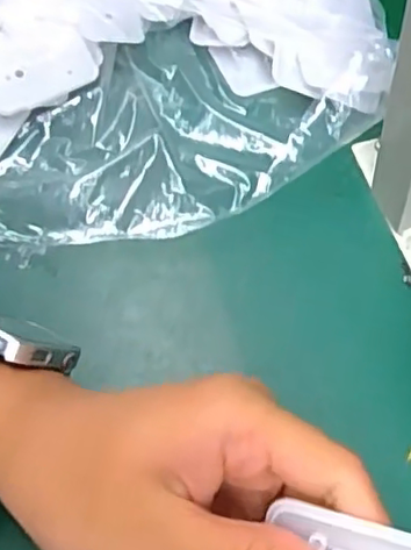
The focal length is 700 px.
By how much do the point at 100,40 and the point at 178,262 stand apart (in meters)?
0.17

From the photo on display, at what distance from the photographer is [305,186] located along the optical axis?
40.0 centimetres

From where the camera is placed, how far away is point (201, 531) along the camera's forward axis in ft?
0.73

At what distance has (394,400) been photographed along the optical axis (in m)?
0.34

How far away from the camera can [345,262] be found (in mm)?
378

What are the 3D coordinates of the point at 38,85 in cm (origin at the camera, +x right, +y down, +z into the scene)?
(-10.3, -11.9, 43.5)

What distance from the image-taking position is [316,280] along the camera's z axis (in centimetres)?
37.5

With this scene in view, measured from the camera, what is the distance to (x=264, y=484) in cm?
23.6

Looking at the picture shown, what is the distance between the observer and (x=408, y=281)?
366mm

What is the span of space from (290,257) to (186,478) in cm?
17.6

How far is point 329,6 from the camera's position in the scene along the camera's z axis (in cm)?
43.7

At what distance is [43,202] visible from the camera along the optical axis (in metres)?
0.40

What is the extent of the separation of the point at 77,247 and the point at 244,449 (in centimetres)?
19.7

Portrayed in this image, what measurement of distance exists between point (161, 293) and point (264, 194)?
3.24 inches

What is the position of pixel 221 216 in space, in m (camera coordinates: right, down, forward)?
(0.010, -0.034, 0.395)

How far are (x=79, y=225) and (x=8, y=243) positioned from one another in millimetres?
39

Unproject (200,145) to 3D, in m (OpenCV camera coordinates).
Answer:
(-0.003, -0.080, 0.422)
